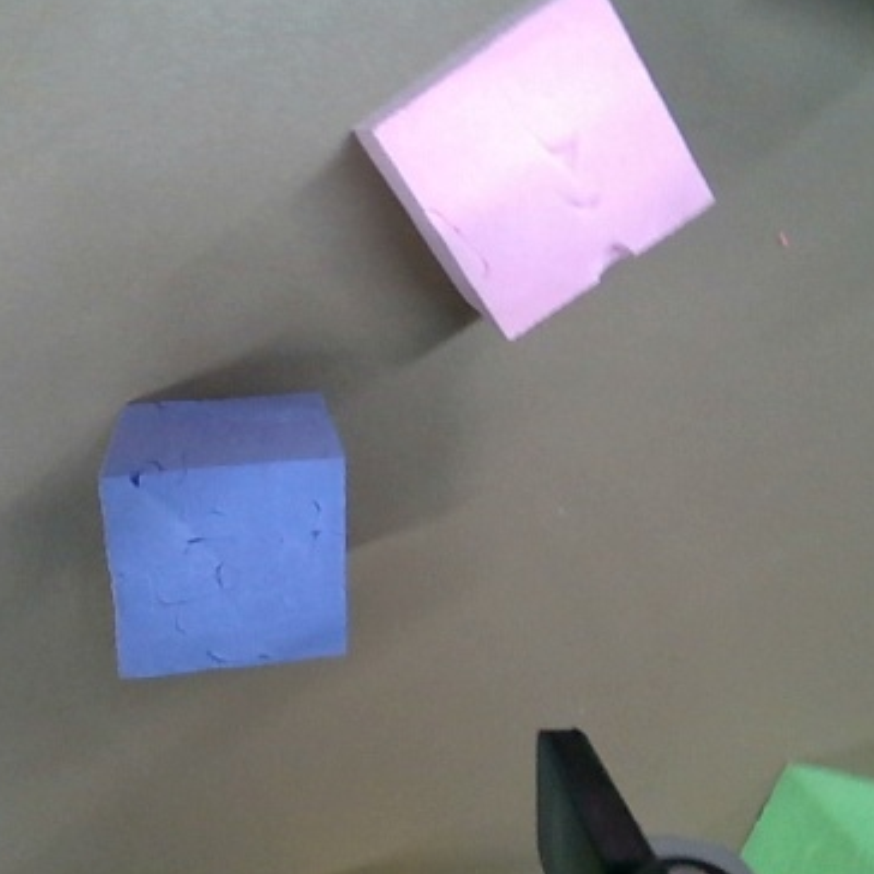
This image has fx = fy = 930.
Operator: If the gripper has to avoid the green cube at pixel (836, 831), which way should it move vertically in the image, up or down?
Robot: up
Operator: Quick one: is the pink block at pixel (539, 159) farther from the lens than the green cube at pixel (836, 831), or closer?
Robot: closer
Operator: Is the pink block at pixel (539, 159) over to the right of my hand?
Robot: Yes.
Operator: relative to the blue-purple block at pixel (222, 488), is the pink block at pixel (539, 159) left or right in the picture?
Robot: right
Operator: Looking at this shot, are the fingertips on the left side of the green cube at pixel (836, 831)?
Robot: Yes.
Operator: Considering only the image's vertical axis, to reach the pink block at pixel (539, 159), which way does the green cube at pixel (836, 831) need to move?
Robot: up
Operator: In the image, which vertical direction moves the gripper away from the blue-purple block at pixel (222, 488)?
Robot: down
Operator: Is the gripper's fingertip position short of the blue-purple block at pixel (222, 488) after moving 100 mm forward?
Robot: No.
